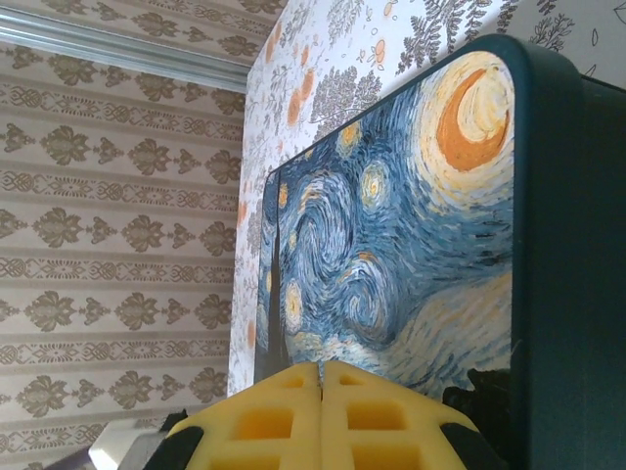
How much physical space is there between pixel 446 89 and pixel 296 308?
0.349 ft

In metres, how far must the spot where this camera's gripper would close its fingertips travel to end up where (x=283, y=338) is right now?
0.09

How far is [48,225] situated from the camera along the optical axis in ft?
2.10

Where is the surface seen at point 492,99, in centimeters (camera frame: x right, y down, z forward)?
(3.4, -2.6, 7.3)

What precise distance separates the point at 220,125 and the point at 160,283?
1.066 ft

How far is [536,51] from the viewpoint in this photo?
0.07 meters

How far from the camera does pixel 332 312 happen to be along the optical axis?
131 mm

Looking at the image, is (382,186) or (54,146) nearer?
(382,186)

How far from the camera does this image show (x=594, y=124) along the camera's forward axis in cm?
7.1

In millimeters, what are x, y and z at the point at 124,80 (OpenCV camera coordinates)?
(-348, -280, 689)

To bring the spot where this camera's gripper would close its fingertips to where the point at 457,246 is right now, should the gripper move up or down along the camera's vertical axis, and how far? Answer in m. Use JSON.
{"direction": "up", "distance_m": 0.033}

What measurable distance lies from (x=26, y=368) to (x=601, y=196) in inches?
31.57

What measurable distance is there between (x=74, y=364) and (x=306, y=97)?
0.61 m

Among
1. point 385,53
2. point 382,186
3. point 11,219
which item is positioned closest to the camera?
point 382,186

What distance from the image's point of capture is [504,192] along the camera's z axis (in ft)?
0.23

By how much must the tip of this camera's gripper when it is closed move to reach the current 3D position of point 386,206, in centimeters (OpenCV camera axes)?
(1.8, -4.3, 1.1)

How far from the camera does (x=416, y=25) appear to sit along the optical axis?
0.22m

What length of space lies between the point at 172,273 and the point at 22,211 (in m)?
0.26

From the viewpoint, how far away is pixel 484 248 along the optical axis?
0.236ft

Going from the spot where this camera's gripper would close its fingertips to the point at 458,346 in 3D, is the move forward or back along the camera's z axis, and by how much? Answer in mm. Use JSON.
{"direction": "back", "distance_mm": 17}

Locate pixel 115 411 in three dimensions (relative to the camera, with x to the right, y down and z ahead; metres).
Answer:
(-0.357, 0.315, 0.674)

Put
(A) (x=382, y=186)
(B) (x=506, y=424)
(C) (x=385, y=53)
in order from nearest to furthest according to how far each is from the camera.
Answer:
(B) (x=506, y=424) → (A) (x=382, y=186) → (C) (x=385, y=53)

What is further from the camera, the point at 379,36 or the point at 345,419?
the point at 379,36

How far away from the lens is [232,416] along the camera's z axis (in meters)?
0.07

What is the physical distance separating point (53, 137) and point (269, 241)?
63.8cm

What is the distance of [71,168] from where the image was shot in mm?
655

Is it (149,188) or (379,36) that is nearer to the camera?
(379,36)
